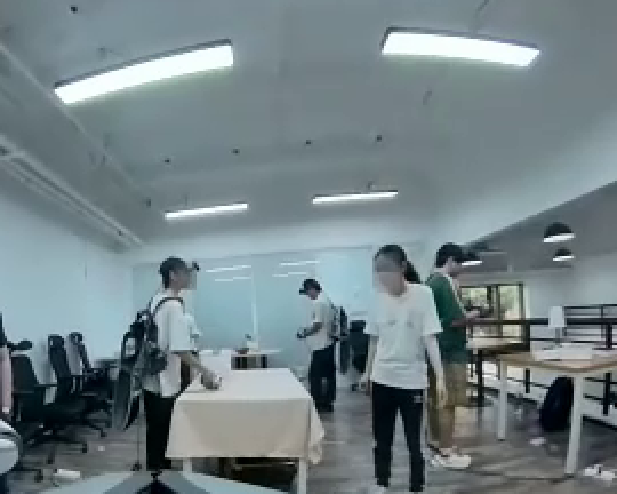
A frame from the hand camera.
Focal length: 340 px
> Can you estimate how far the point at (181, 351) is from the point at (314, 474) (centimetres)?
Close to 140.1 cm.
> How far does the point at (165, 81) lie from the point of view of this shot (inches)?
Depth: 127.5 in.
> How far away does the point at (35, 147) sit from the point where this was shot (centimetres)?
The depth is 297.2 cm.
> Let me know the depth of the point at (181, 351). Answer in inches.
Somewhere near 82.7 in.
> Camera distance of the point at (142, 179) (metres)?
Roughly 5.148 m from the viewpoint.
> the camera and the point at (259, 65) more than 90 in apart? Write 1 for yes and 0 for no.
1
